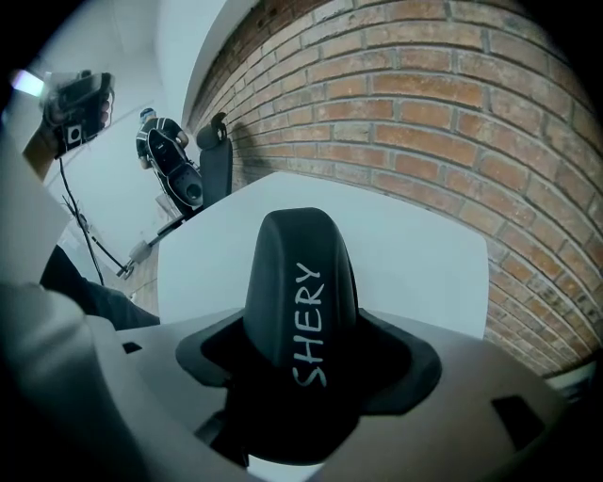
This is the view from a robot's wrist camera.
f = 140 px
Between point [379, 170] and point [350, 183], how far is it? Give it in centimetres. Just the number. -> 10.3
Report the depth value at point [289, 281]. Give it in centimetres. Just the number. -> 8.6
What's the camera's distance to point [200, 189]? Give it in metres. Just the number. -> 1.255
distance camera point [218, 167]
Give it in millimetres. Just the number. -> 632
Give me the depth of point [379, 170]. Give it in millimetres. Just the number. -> 331
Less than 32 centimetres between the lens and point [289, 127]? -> no
